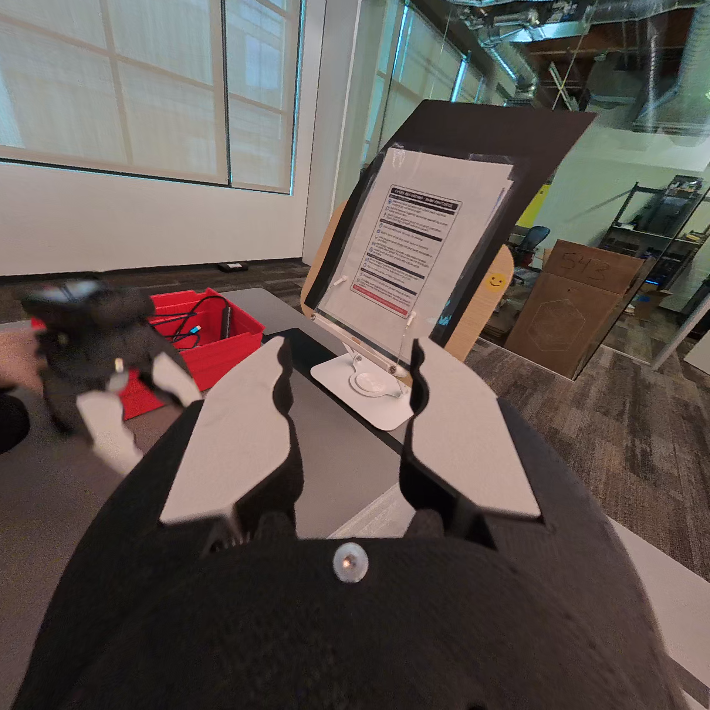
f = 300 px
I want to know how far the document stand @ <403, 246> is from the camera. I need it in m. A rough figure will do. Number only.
0.5
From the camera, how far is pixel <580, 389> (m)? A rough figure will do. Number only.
2.3
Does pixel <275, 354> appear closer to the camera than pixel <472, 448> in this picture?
No.
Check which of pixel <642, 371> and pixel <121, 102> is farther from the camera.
pixel <642, 371>
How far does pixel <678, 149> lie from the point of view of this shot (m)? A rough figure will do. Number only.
4.4
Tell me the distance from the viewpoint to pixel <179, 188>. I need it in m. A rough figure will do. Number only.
2.5
